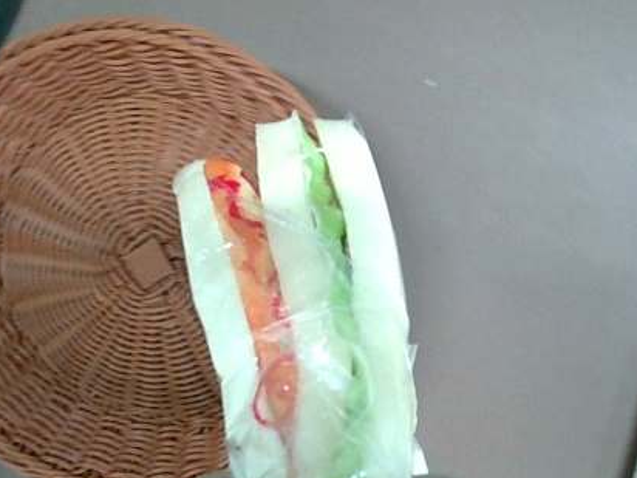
What's nearer the camera in this picture, the surface at (407, 421) or the surface at (124, 441)? surface at (407, 421)
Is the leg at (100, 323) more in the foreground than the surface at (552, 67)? Not in this picture
If I'm looking through this camera, how far away is the surface at (173, 209) in centimeters? Leave out the unit. 39.7
Point to the basket, then give the depth in centimeters. (54, 263), 41.8 centimetres
Find the sandwich. Give the pixel, then the depth in centimeters. (302, 339), 13.2 centimetres
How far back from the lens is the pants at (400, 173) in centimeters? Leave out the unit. No pants visible
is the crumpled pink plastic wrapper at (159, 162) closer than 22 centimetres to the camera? No crumpled pink plastic wrapper visible
